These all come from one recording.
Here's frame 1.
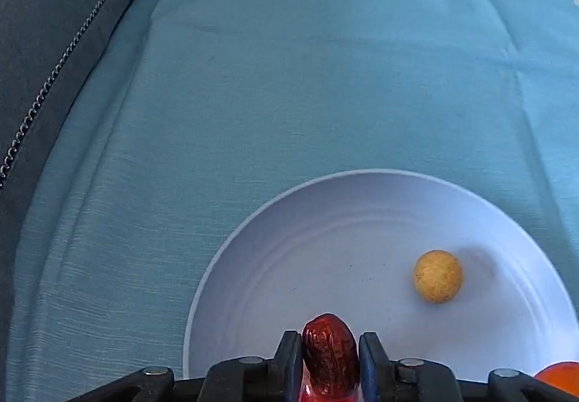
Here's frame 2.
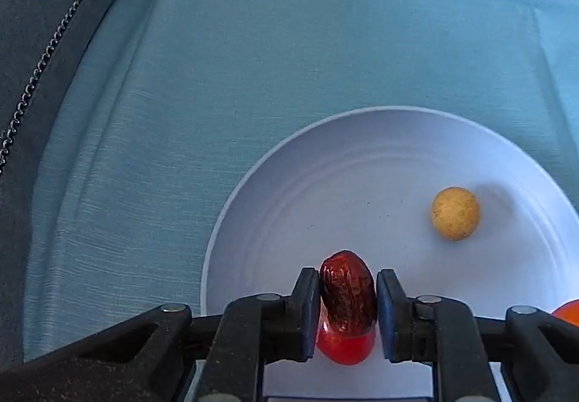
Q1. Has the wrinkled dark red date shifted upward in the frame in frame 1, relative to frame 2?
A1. no

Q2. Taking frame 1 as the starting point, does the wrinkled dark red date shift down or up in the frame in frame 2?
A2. up

